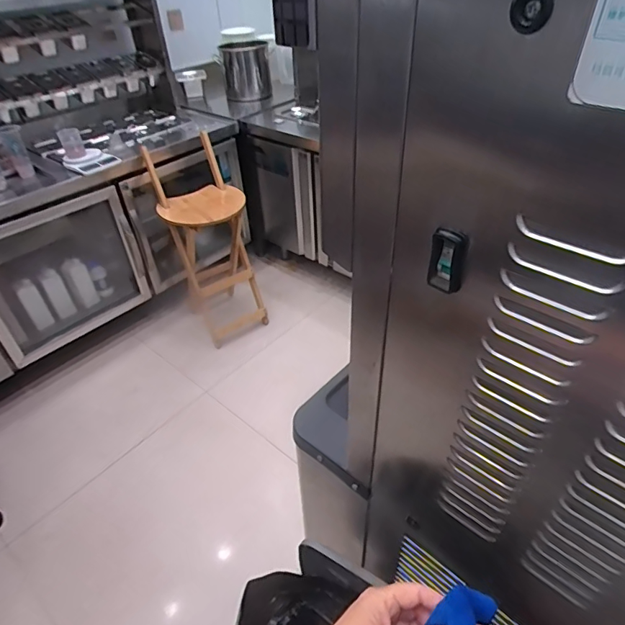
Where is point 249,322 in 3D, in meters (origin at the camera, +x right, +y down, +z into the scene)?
(-0.280, 0.046, 2.009)

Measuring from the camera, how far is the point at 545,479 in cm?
45.6

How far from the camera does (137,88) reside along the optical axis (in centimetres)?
210.6

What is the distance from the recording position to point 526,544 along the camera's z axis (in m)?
0.522

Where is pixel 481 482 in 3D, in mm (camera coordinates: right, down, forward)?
(196, 197, 525)

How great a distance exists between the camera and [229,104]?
87.07 inches

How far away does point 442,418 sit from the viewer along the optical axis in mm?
514

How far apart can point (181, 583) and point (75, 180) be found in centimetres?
147.9

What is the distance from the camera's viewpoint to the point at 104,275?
188.8cm

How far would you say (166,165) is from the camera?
1813 millimetres

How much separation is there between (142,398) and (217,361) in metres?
0.323

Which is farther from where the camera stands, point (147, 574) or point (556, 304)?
point (147, 574)

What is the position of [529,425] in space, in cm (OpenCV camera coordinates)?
(20.8, 10.8, 43.3)

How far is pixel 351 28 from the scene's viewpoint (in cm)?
35.5

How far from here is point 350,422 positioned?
0.664 meters

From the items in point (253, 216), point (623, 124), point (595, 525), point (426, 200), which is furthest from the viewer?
point (253, 216)

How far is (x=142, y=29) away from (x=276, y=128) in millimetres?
696

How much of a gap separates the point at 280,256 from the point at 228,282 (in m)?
0.453

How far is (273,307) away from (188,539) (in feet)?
3.220

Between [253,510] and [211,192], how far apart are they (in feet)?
4.056

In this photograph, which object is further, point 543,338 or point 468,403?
point 468,403

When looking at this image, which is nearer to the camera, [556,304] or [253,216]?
[556,304]

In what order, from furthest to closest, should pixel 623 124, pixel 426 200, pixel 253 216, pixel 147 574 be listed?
pixel 253 216 > pixel 147 574 > pixel 426 200 > pixel 623 124
